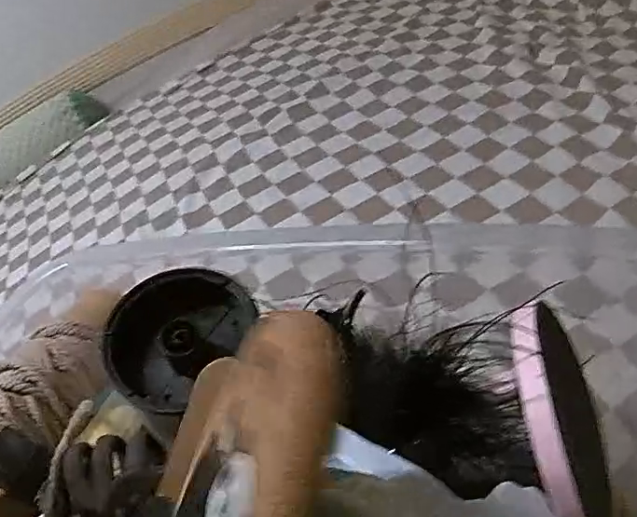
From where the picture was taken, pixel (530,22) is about 82.7 centimetres away.
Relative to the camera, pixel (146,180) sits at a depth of 80.6 centimetres.
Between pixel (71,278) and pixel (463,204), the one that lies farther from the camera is pixel (463,204).
